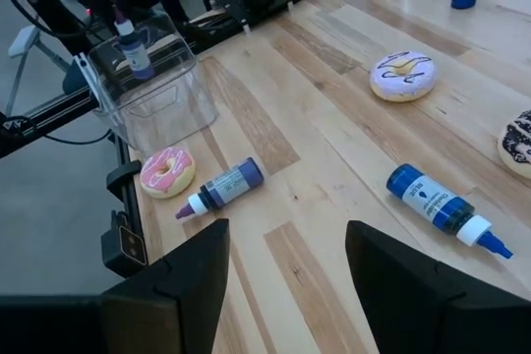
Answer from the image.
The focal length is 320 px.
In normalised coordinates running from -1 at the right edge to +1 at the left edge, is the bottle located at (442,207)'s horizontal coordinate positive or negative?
negative
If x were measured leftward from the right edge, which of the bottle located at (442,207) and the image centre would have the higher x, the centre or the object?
the centre
